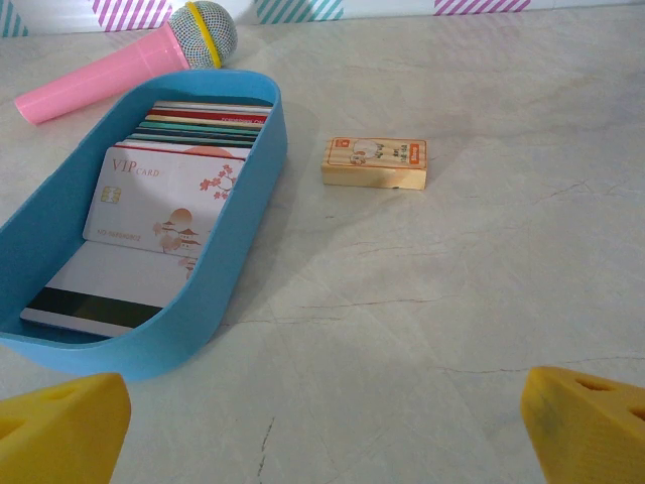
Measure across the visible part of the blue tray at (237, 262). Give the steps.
True size ≈ 10.9 cm
Edge pixels: (49, 178), (246, 257)
Apparent size = sqrt((246 - 49)^2 + (257 - 178)^2) = 212 px
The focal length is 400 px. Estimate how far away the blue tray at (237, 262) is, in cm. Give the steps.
Depth = focal length * true size / apparent size = 400 * 10.9 / 212 = 20.6 cm
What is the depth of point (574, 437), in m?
0.076
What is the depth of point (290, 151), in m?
0.267
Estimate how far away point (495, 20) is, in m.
0.370
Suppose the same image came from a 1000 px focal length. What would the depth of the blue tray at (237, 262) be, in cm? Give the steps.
Depth = focal length * true size / apparent size = 1000 * 10.9 / 212 = 51.4 cm
